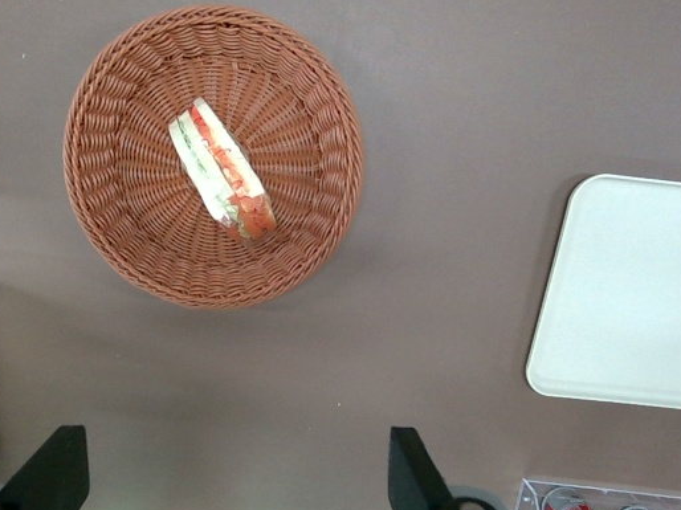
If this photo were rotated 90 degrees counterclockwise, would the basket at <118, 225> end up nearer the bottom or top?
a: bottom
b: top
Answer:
a
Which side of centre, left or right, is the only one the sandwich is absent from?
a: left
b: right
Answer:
b
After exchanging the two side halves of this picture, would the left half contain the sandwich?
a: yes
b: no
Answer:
b
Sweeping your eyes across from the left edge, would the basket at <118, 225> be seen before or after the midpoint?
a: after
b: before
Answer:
b
